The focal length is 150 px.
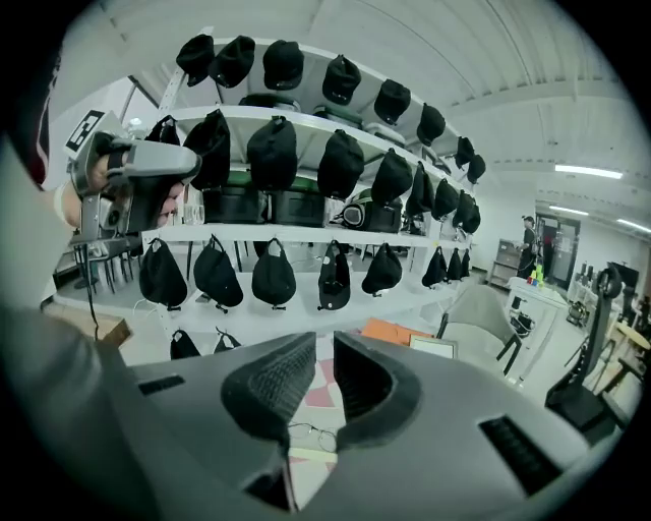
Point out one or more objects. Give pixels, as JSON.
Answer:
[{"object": "case", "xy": [296, 457]}]

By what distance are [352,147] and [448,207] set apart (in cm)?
66.6

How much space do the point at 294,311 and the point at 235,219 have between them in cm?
48.5

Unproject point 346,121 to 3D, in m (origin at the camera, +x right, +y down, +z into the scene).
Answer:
(0.114, -0.695, 0.628)

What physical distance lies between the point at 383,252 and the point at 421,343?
384 millimetres

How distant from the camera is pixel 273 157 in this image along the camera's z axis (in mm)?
369

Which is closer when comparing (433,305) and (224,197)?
(224,197)

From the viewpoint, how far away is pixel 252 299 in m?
0.71

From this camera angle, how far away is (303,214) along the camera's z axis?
0.71 metres

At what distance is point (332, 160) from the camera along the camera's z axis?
1.425 ft

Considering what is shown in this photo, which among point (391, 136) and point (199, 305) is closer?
point (199, 305)

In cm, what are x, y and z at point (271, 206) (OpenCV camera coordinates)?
(-24.5, -23.9, 67.1)

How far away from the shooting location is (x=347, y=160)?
0.42 m

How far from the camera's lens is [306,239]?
1.764 feet

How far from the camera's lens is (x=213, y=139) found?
0.32 m

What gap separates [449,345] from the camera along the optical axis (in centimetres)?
33.3

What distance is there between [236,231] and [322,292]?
0.38 m

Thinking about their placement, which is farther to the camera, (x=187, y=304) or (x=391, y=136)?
(x=391, y=136)
